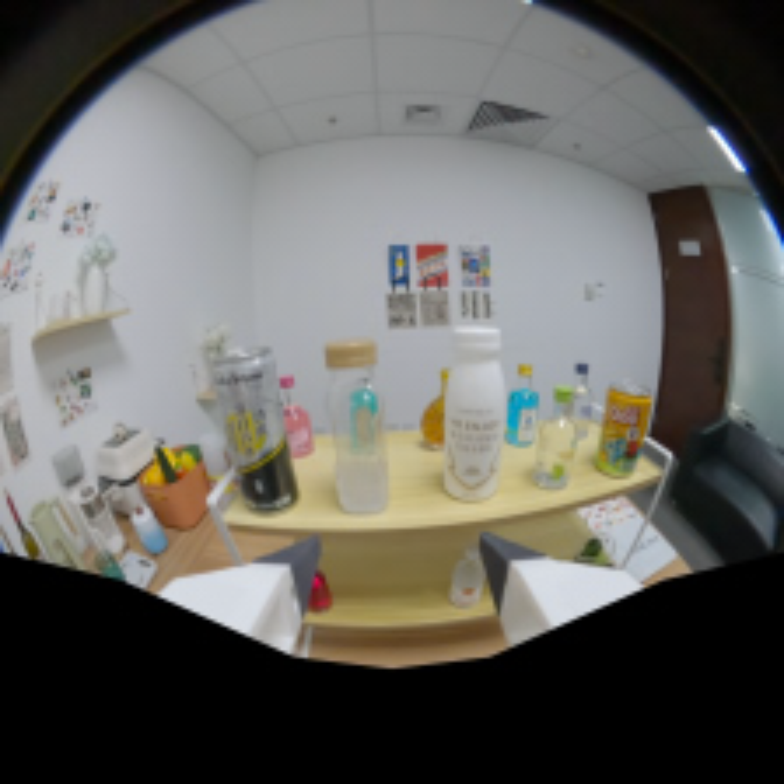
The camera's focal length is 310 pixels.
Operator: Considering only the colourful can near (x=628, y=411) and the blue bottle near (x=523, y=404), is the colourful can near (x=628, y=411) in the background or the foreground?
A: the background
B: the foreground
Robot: B
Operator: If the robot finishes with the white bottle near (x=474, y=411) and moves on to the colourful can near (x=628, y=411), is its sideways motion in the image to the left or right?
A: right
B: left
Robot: A
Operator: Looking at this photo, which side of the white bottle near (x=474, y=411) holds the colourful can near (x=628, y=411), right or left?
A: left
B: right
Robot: B
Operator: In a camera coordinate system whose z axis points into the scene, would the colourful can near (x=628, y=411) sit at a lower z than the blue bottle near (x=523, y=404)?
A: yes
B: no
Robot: A
